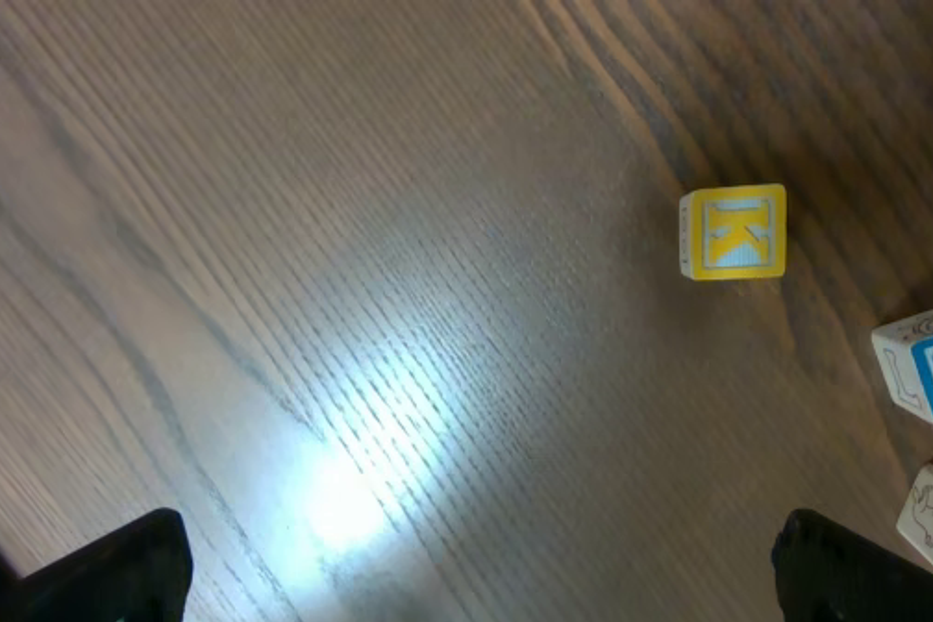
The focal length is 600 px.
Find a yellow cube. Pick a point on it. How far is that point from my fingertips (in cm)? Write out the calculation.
Where the fingertips would meet: at (470, 547), depth: about 9.5 cm
Yellow cube: at (728, 215), depth: about 19.8 cm
Ahead = object depth - fingertip depth = 19.8 - 9.5 = 10.3 cm
Right of the fingertips: about 8.4 cm
Down from the fingertips: about -7.3 cm
Straight-line distance = sqrt(ahead^2 + right^2 + down^2) = sqrt(10.3^2 + 8.4^2 + (-7.3)^2) = 15.2 cm
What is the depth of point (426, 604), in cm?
27.8
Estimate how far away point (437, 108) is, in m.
0.242
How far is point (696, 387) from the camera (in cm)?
23.8
